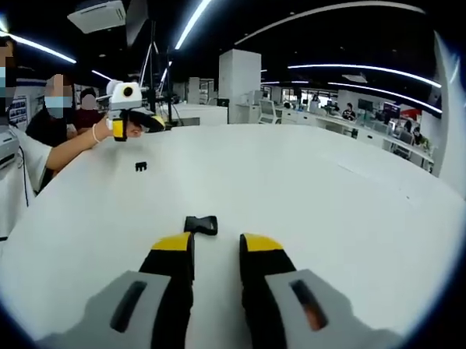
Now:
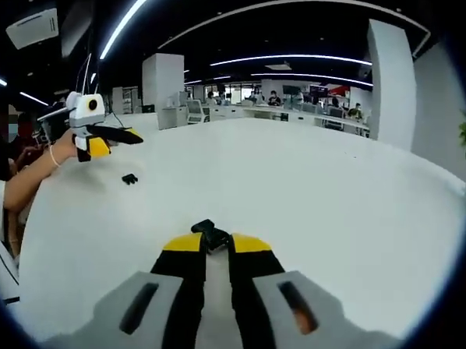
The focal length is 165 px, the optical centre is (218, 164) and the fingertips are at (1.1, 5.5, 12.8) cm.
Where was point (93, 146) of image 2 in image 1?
[115, 129]
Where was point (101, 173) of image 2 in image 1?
[124, 155]
